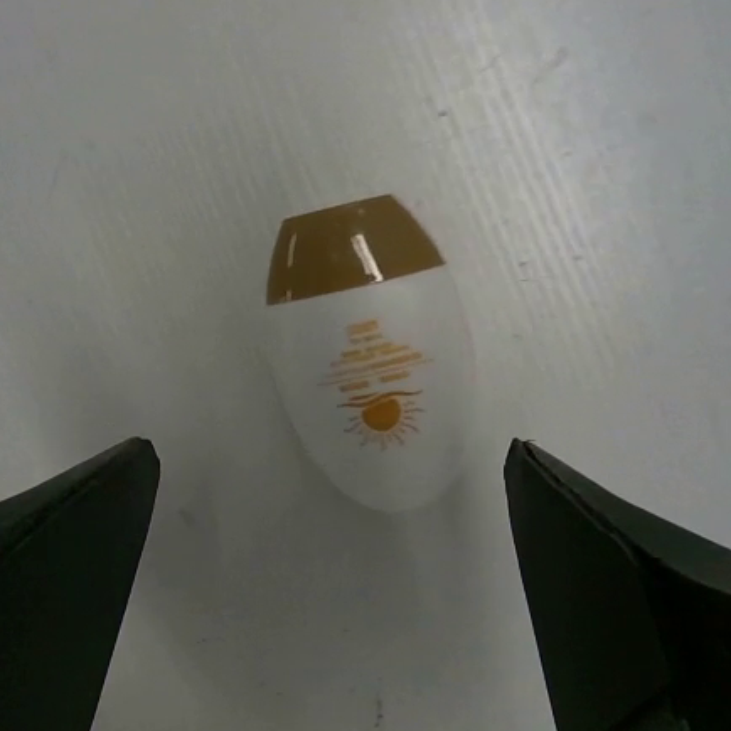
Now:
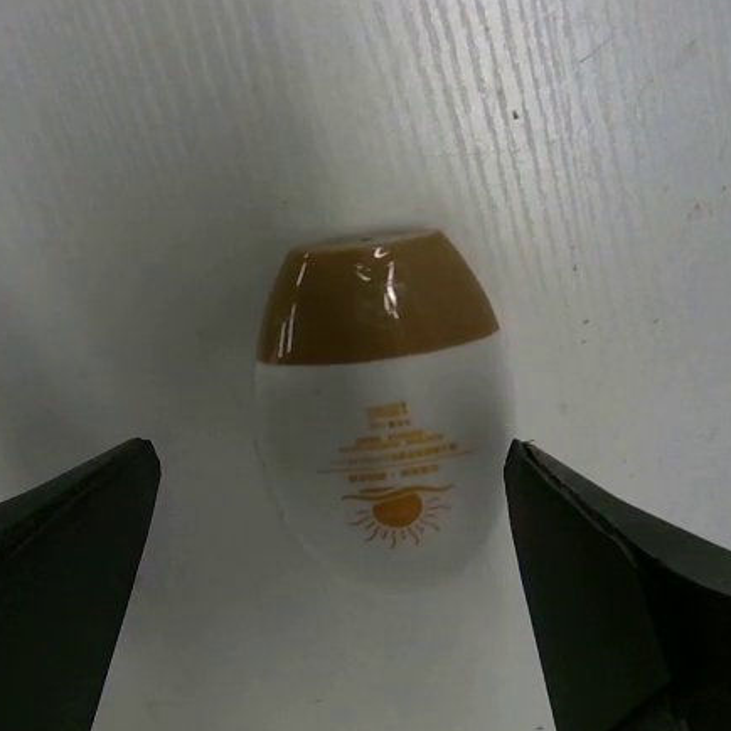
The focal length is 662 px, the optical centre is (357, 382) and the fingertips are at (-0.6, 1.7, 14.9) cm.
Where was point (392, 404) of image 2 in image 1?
[365, 321]
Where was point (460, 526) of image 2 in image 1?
[435, 429]
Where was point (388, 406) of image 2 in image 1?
[362, 324]
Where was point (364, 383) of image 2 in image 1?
[342, 307]
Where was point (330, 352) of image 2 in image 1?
[315, 288]
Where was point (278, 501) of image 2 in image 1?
[294, 426]
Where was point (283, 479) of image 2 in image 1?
[294, 399]
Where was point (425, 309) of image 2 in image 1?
[384, 248]
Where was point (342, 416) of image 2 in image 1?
[329, 336]
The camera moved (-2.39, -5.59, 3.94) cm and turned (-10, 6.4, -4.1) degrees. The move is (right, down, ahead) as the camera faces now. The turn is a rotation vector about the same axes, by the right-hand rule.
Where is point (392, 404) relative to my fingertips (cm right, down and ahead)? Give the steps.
Same point in image 1: (365, 321)
Lens distortion: small
Without the rotation = (365, 321) rotated by (10, -6.4, 4.1) degrees = (299, 199)
Disparity in y = 199 − 404 = -205 px
Pixels from centre = 199 − 382 = -183 px
Depth = (focal length × move down − pixels from centre × move ahead) ÷ disparity = (662 × (-5.59) − (-183) × 3.94) ÷ (-205) = (-3700.58 − (-721.02)) ÷ (-205) = -2979.56 ÷ (-205) = 14.5 cm
Right of the camera = (x − centre x) × depth ÷ focal length = (392 − 357) × 14.5 ÷ 662 = 0.8 cm
Down from the camera = (y − centre y) × depth ÷ focal length = (404 − 382) × 14.5 ÷ 662 = 0.5 cm
Offset = (right, down, depth) − fingertips = (0.8, 0.5, 14.5) − (-0.6, 1.7, 14.9) = (1.4, -1.2, -0.4) cm
Between the fingers? maybe
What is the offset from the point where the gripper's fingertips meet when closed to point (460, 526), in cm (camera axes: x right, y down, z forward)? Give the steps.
Same point in image 1: (435, 429)
Lens distortion: small
Without the rotation = (435, 429) rotated by (10, -6.4, 4.1) degrees = (361, 316)
Disparity in y = 316 − 526 = -210 px
Pixels from centre = 316 − 382 = -66 px
Depth = (focal length × move down − pixels from centre × move ahead) ÷ disparity = (662 × (-5.59) − (-66) × 3.94) ÷ (-210) = (-3700.58 − (-260.04)) ÷ (-210) = -3440.54 ÷ (-210) = 16.4 cm
Right of the camera = (x − centre x) × depth ÷ focal length = (460 − 357) × 16.4 ÷ 662 = 2.6 cm
Down from the camera = (y − centre y) × depth ÷ focal length = (526 − 382) × 16.4 ÷ 662 = 3.6 cm
Offset = (right, down, depth) − fingertips = (2.6, 3.6, 16.4) − (-0.6, 1.7, 14.9) = (3.2, 1.9, 1.5) cm
Between the fingers? no
